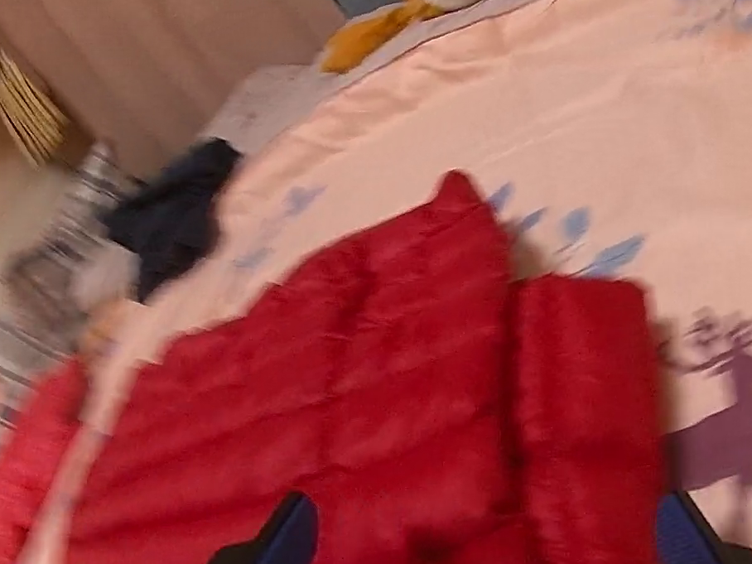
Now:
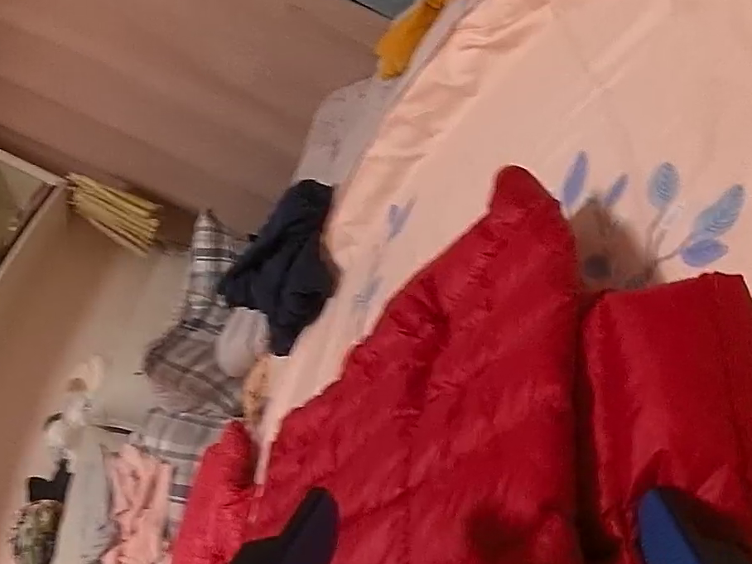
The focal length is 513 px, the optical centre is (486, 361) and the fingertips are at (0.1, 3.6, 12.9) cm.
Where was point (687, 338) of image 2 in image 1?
[616, 317]
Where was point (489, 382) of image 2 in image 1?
[427, 320]
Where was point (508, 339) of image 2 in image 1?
[447, 292]
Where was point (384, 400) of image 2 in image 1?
[307, 327]
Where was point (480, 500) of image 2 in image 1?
[413, 408]
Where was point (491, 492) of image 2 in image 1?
[426, 402]
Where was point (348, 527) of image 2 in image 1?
[256, 427]
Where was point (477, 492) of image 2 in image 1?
[411, 402]
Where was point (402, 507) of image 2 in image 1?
[323, 411]
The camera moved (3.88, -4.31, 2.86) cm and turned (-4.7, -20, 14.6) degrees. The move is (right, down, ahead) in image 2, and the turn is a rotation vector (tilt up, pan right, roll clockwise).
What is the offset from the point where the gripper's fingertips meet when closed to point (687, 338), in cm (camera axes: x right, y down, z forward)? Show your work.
Match in image 1: (616, 317)
Lens distortion: small
Without the rotation = (616, 317) rotated by (4.7, 20, -14.6) degrees = (811, 200)
Parallax in y = 200 - 338 = -138 px
Pixels from centre = 200 - 361 = -161 px
Depth = (focal length * move down - pixels from centre * move ahead) / parallax = (513 * (-4.31) - (-161) * 2.86) / (-138) = (-2211.03 - (-460.46)) / (-138) = -1750.57 / (-138) = 12.7 cm
Right of the camera ~ 5.3 cm
Down from the camera ~ -0.6 cm
From the fingertips = (right, down, depth) - fingertips = (5.3, -0.6, 12.7) - (0.1, 3.6, 12.9) = (5.2, -4.2, -0.2) cm
Between the fingers? no
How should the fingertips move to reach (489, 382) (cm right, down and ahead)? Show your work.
Match in image 1: (427, 320)
Lens distortion: small
Without the rotation = (427, 320) rotated by (4.7, 20, -14.6) degrees = (593, 270)
Parallax in y = 270 - 382 = -112 px
Pixels from centre = 270 - 361 = -91 px
Depth = (focal length * move down - pixels from centre * move ahead) / parallax = (513 * (-4.31) - (-91) * 2.86) / (-112) = (-2211.03 - (-260.26)) / (-112) = -1950.77 / (-112) = 17.4 cm
Right of the camera = (x - centre x) * depth / focal length = (489 - 486) * 17.4 / 513 = 0.1 cm
Down from the camera = (y - centre y) * depth / focal length = (382 - 361) * 17.4 / 513 = 0.7 cm
From the fingertips = (right, down, depth) - fingertips = (0.1, 0.7, 17.4) - (0.1, 3.6, 12.9) = (0.0, -2.9, 4.5) cm
Between the fingers? no
